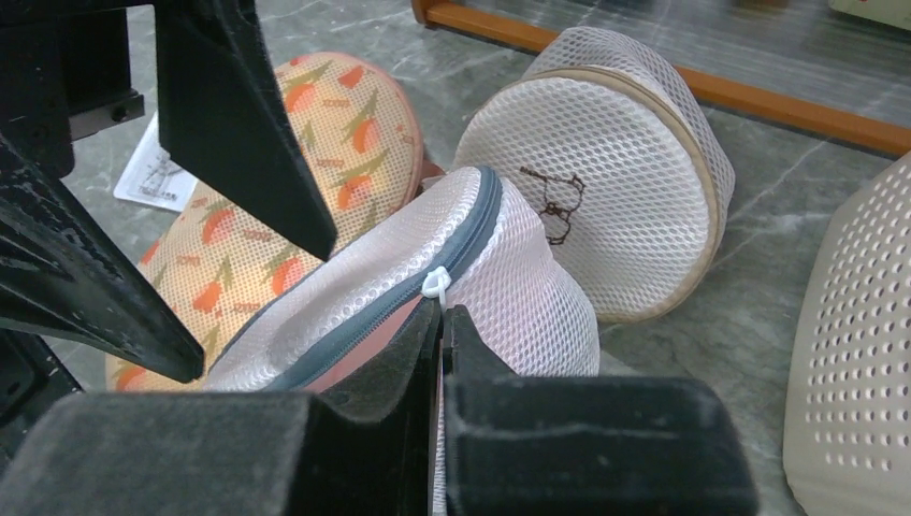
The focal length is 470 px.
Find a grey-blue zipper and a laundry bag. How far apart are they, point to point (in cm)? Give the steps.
Grey-blue zipper: at (470, 239), depth ≈ 16.0 cm
Laundry bag: at (593, 131), depth ≈ 23.6 cm
Difference across the image ≈ 8.6 cm
Depth difference = 23.6 - 16.0 = 7.6 cm
Total distance = √(difference across the image² + depth difference²) = √(8.6² + 7.6²) = 11.5 cm
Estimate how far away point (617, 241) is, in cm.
26.3
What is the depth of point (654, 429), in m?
0.032
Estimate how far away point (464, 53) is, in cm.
42.1
